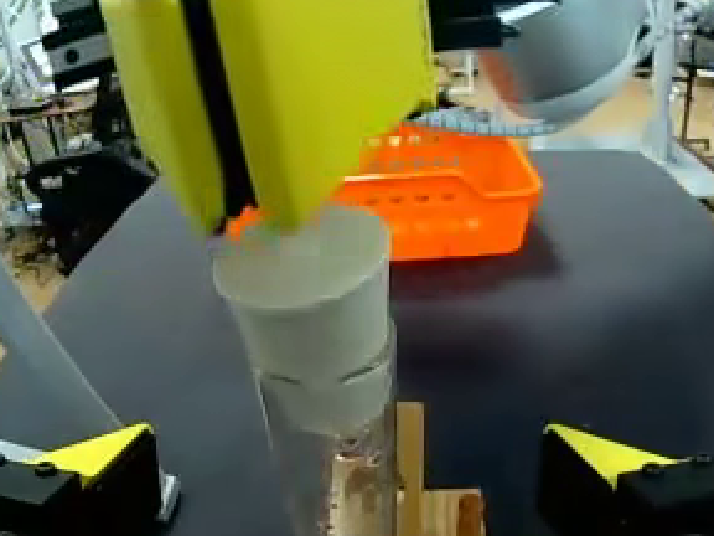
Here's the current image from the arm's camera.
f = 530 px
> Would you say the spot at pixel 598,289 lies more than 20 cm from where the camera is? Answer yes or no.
Yes
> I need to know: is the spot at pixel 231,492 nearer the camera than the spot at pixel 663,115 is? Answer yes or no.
Yes
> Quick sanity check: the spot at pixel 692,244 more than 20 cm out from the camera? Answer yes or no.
Yes
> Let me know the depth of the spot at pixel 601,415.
29.8 cm
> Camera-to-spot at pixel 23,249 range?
229.8 cm
